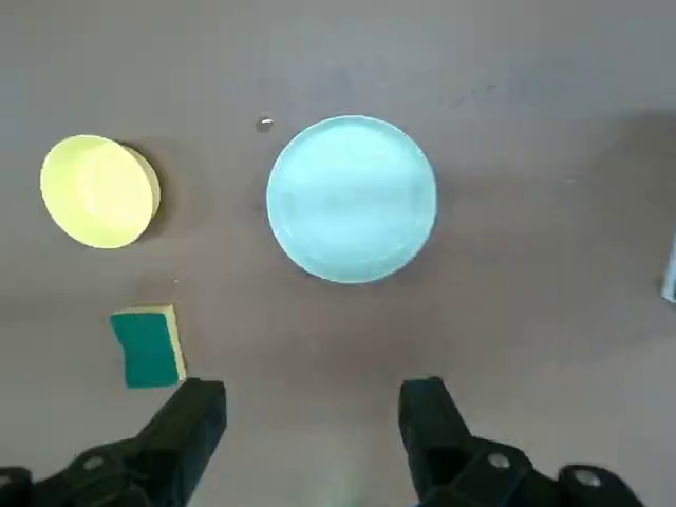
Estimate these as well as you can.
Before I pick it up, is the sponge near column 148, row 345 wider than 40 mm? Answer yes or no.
yes

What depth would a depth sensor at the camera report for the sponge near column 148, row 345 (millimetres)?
500 mm

